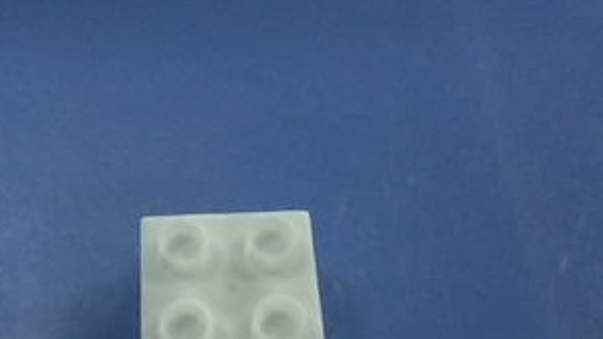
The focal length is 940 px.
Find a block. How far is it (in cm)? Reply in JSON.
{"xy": [228, 279], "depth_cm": 17.0}
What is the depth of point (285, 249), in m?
0.171
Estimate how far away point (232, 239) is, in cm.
17.5
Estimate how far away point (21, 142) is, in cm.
21.4
